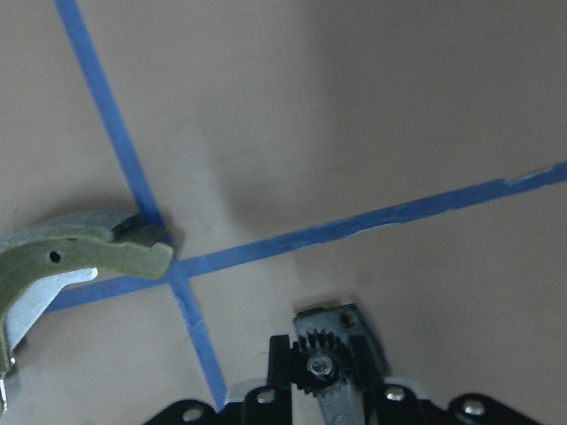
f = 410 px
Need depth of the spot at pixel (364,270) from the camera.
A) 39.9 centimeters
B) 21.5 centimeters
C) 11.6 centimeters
B

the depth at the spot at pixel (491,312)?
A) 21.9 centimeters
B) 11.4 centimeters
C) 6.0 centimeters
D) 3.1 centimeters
A

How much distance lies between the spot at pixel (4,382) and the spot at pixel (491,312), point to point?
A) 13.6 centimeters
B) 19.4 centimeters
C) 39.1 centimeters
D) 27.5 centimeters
D

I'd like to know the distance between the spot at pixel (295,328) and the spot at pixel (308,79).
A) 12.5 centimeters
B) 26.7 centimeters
A

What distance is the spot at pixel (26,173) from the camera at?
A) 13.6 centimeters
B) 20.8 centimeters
B

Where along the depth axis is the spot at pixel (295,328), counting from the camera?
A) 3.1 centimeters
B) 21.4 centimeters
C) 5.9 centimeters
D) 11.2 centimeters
B

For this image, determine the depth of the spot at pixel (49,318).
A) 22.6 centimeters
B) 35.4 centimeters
A

